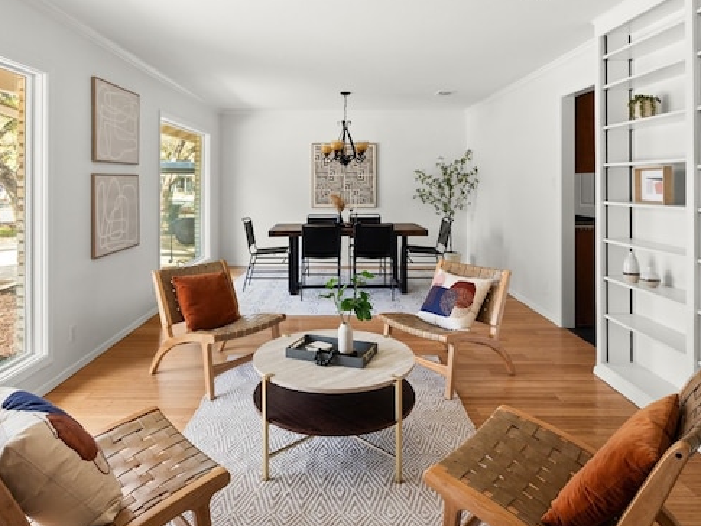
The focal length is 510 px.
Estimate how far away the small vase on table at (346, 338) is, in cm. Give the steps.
Opposite edges: (345, 322), (345, 354)
Actual span ≈ 17.1 cm
Span in the image = 354 − 322 = 32 px
Distance from the camera = focal length × actual span / span in the image = 510 × 17.1 / 32 = 272.5 cm
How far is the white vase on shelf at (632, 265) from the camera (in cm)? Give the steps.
Opposite edges: (631, 248), (631, 281)
Actual span ≈ 21.9 cm
Span in the image = 281 − 248 = 33 px
Distance from the camera = focal length × actual span / span in the image = 510 × 21.9 / 33 = 338.5 cm
